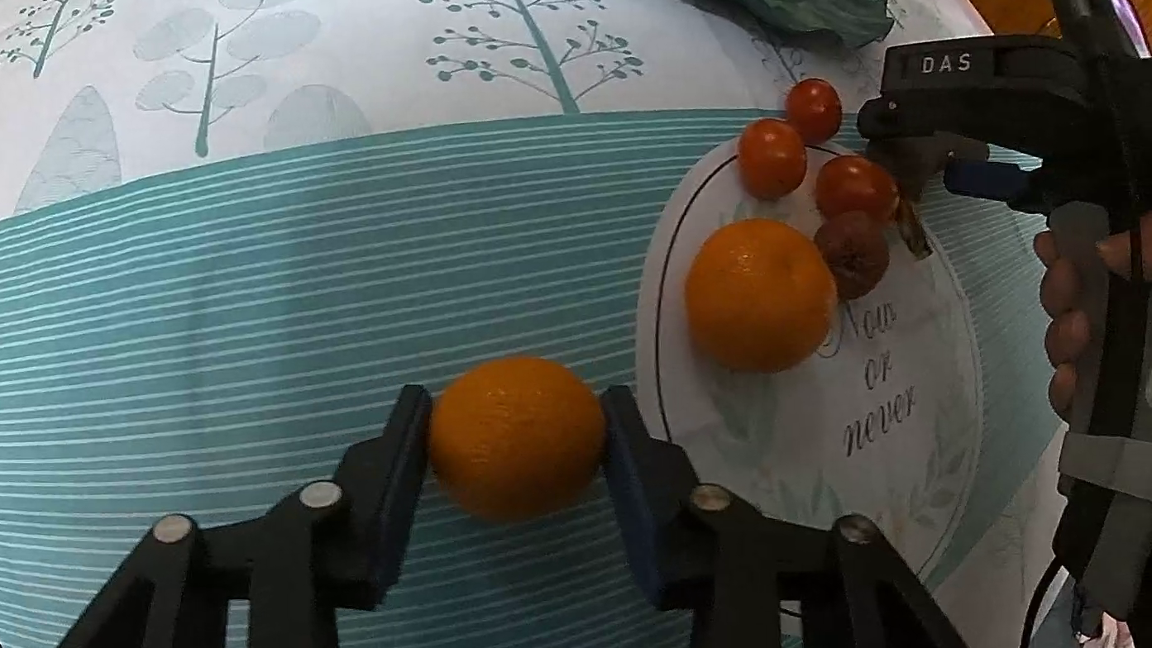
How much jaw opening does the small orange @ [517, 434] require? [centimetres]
About 3.7 cm, judging by the image.

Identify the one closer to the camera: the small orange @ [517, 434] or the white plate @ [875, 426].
I'd say the small orange.

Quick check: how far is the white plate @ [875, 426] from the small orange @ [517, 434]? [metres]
Approximately 0.150 m.

